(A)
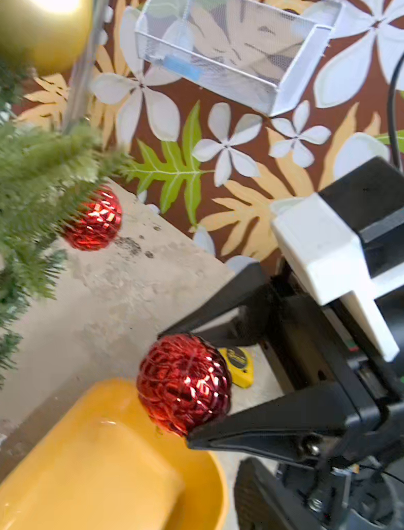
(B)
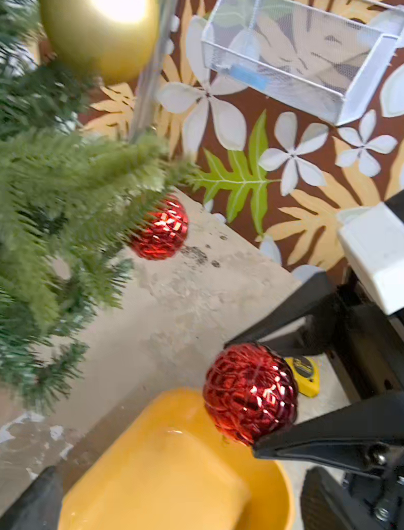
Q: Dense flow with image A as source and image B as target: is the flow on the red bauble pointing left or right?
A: Right.
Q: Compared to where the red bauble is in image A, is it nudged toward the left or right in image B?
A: Right.
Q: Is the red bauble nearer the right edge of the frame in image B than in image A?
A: Yes.
